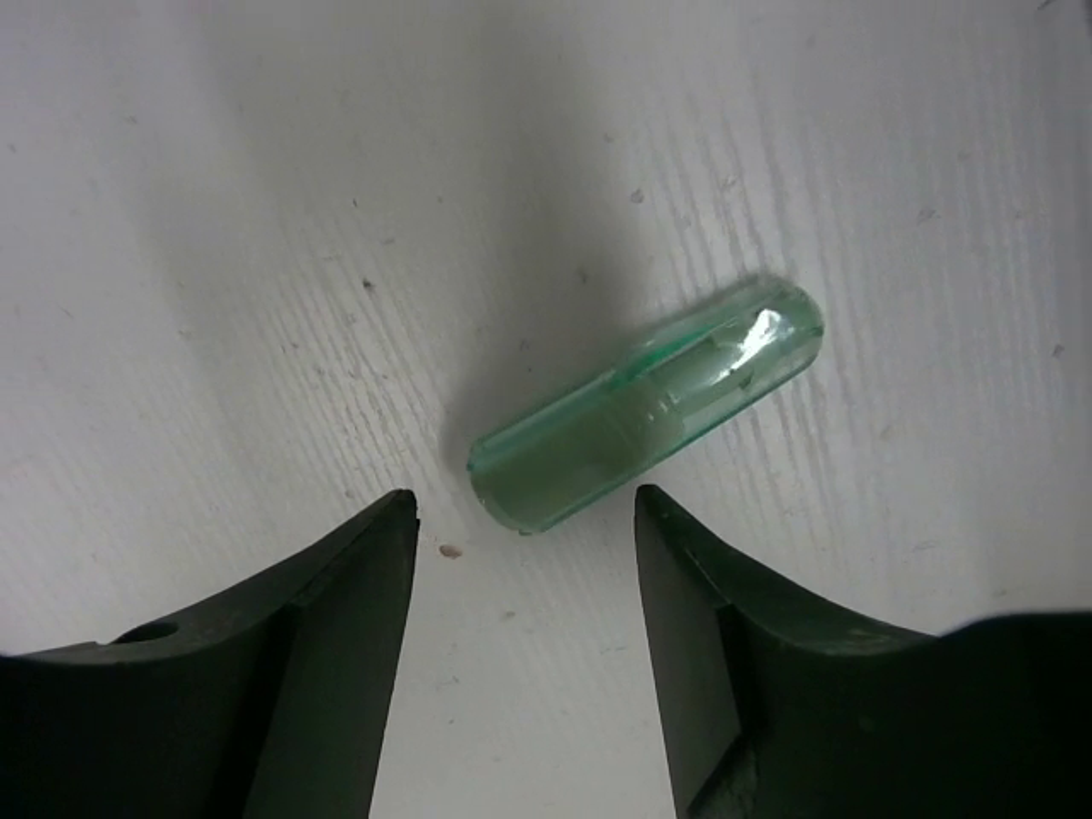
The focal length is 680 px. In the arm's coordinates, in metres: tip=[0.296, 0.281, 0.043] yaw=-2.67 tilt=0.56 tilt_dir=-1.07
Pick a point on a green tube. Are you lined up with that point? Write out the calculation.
Green tube: pixel (707, 365)
Going straight down, the gripper lands at: (527, 490)
Error right in the image ≈ 0.041 m
Error up in the image ≈ 0.027 m
Image right, in the arm's axes = (cos(yaw), sin(yaw)) = (cos(-2.67), sin(-2.67)) = (-0.891, -0.454)
Image up, in the arm's axes = (-sin(yaw), cos(yaw)) = (0.454, -0.891)
Move = error right * image right + error up * image up = 0.041 * (-0.891, -0.454) + 0.027 * (0.454, -0.891) = (-0.024, -0.043) m
Target = tip + move = (0.296, 0.281) + (-0.024, -0.043) = (0.272, 0.238) m
Length of the move = sqrt((-0.024)^2 + (-0.043)^2) = 0.049 m
Lined up (within 0.02 m)? 0.049 >= 0.02, so no
